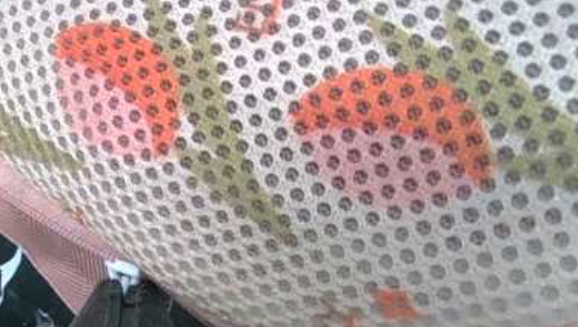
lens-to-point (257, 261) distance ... 4.5 inches.
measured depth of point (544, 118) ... 4.1 inches.
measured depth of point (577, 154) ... 4.0 inches.
